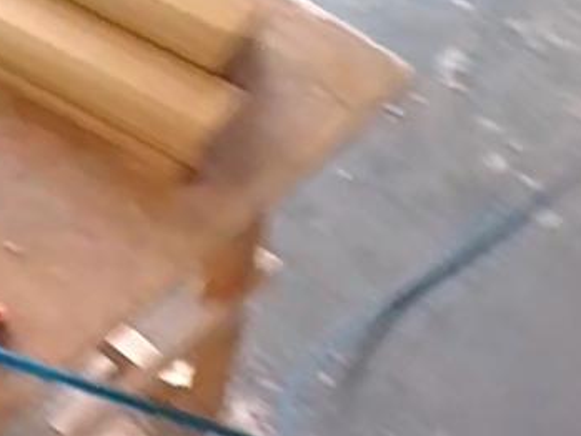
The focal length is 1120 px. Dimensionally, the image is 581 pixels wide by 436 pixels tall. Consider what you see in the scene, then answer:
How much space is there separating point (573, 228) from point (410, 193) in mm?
308

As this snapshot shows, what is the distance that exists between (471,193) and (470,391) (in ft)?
1.16

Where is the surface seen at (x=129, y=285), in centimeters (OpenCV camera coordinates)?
(-12.4, 5.2, 85.2)

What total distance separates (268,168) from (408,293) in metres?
1.01

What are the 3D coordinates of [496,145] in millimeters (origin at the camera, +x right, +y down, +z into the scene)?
(378, -132, 2132)

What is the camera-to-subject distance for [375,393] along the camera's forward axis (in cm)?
171.6

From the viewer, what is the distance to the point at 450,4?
232.8cm

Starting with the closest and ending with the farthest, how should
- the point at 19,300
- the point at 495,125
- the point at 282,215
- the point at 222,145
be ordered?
the point at 19,300, the point at 222,145, the point at 282,215, the point at 495,125

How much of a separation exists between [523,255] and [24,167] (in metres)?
1.18

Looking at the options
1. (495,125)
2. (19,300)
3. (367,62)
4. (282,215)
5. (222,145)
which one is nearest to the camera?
(19,300)

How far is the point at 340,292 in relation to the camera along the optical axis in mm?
1858

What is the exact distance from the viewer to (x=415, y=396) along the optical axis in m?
1.81

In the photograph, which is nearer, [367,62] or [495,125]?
[367,62]

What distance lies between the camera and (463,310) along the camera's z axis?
1.87 metres

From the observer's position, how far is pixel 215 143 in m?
0.90

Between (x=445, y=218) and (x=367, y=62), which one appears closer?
(x=367, y=62)

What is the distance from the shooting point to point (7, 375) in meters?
0.77

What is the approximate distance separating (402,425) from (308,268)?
29.3 cm

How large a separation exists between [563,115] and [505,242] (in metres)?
0.41

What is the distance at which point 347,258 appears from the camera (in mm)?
1865

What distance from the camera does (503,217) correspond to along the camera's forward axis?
1.96 m

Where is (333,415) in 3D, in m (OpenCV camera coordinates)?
(0.065, 0.300, 1.705)

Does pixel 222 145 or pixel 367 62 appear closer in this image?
pixel 222 145
